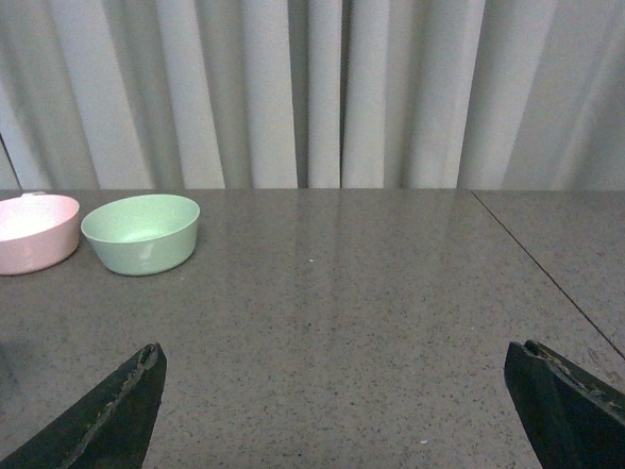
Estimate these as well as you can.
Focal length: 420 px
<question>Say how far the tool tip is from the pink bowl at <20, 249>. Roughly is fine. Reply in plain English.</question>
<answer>My estimate: 41 centimetres.</answer>
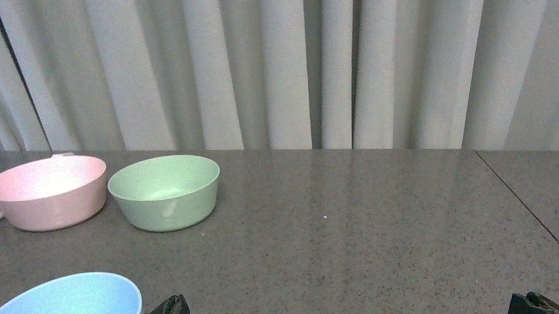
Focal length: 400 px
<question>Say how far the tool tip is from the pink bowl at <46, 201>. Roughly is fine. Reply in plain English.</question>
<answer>My estimate: 41 centimetres.</answer>
